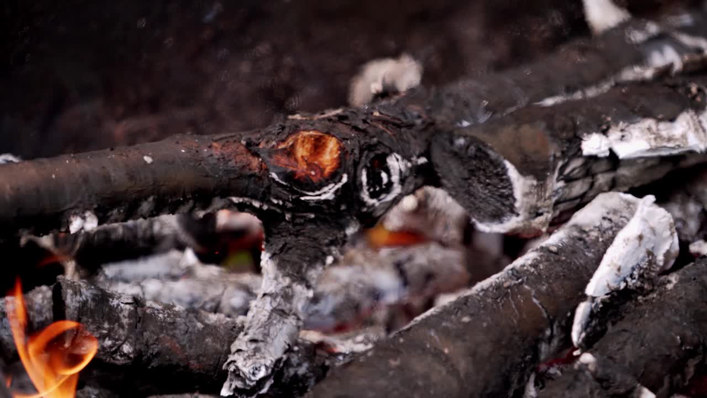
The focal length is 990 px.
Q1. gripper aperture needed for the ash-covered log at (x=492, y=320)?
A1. Looks like 5.4 cm.

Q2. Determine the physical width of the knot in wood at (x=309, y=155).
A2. I'd estimate 3.7 cm.

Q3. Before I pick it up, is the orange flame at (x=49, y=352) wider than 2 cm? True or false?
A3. True.

